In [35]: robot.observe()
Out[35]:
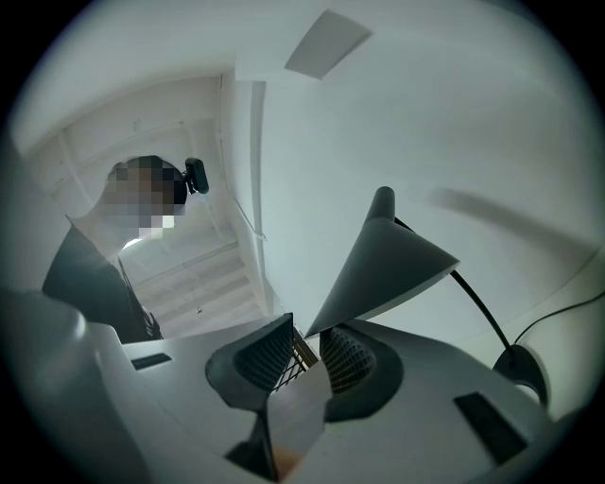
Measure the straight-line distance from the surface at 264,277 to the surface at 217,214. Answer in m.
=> 1.25
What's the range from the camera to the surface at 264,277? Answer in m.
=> 2.06
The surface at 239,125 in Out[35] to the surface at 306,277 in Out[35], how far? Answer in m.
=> 1.14
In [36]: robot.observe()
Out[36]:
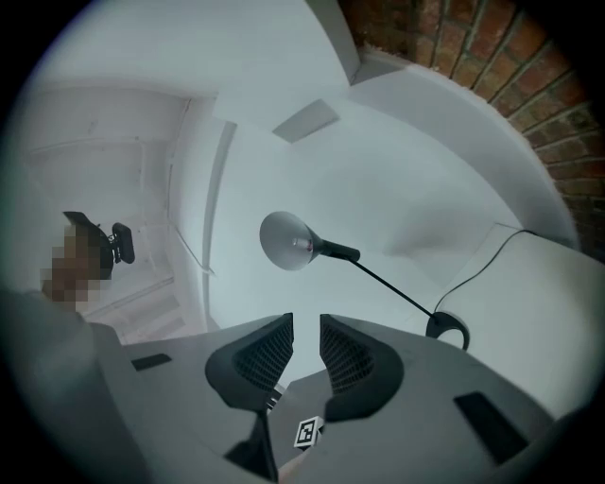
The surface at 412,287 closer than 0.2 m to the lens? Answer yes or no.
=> no
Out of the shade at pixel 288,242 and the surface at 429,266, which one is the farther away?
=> surface at 429,266
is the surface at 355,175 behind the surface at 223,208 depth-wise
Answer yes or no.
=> no
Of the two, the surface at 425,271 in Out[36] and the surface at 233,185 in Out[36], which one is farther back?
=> surface at 233,185 in Out[36]
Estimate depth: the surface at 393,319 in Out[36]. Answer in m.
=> 0.52
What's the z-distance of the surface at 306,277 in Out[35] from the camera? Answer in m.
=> 0.90
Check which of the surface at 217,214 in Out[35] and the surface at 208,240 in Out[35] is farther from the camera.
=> surface at 208,240 in Out[35]
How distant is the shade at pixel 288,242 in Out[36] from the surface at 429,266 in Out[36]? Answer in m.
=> 0.49
